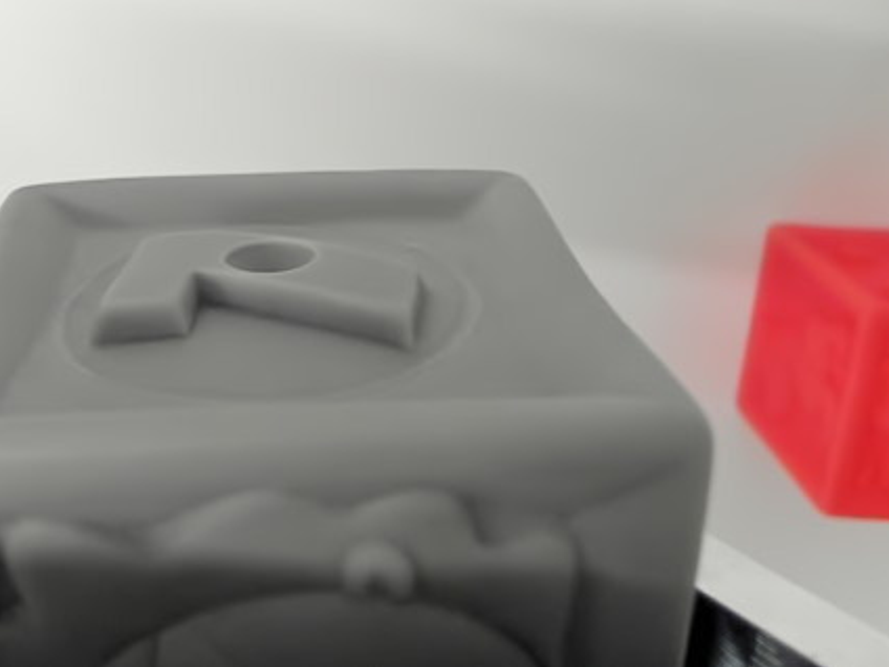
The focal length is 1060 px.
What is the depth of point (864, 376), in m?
0.236
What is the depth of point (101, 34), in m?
0.264
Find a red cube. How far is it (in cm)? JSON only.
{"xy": [850, 361], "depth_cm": 23.6}
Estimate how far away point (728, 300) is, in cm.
28.3
